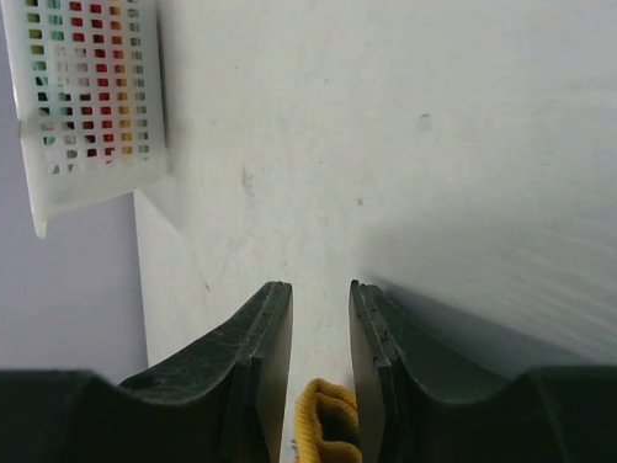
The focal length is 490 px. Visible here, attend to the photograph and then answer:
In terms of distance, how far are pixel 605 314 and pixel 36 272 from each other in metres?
0.77

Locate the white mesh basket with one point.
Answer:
(78, 79)

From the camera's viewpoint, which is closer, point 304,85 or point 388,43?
point 388,43

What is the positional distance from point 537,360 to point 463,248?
0.096ft

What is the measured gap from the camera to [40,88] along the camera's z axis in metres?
0.34

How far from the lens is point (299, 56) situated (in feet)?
0.59

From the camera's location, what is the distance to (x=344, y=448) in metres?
0.14

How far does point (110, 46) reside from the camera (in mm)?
357

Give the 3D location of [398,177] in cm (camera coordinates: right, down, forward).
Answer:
(2.5, -1.5, 13.4)

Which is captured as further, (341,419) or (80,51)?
(80,51)

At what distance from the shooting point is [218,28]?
266 millimetres

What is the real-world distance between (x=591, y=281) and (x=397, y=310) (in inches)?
1.63

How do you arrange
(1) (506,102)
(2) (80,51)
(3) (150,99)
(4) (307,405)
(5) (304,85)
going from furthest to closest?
1. (3) (150,99)
2. (2) (80,51)
3. (5) (304,85)
4. (4) (307,405)
5. (1) (506,102)

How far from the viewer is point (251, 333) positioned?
9.8 centimetres

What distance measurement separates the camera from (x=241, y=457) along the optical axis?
0.225 ft

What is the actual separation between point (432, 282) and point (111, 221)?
688mm

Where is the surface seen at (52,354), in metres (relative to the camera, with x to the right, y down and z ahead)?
(-0.392, 0.188, 0.749)

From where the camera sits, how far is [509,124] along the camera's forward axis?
0.10 meters
